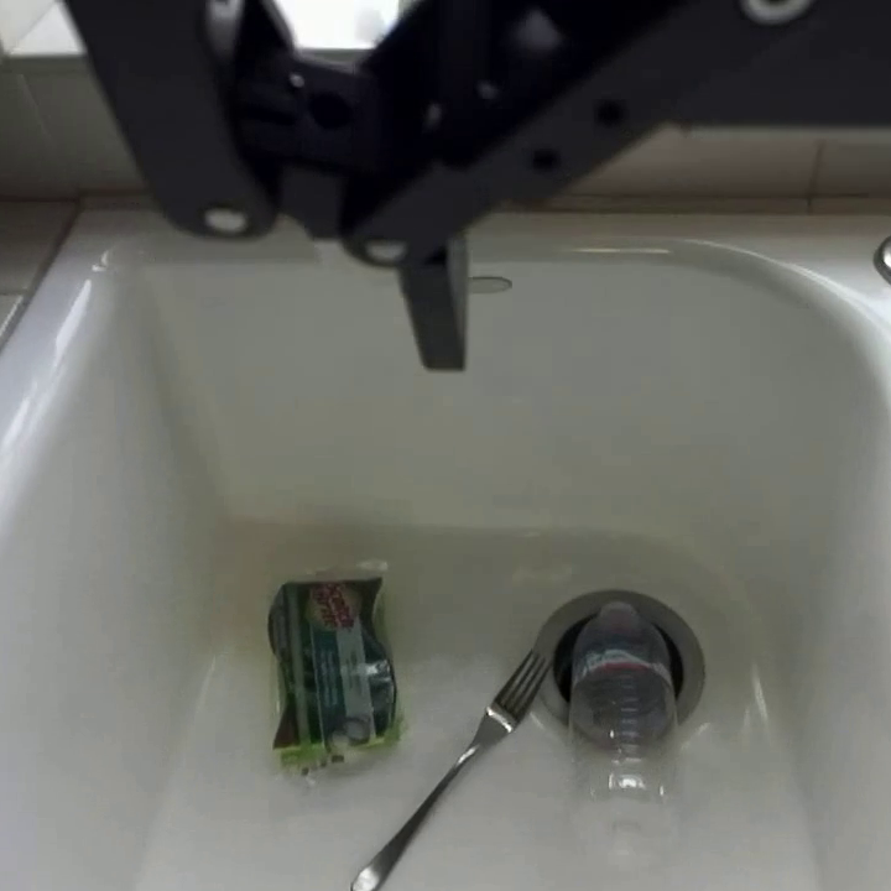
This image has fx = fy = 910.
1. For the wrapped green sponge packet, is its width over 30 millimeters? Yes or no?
Yes.
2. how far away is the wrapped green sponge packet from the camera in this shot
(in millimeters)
394
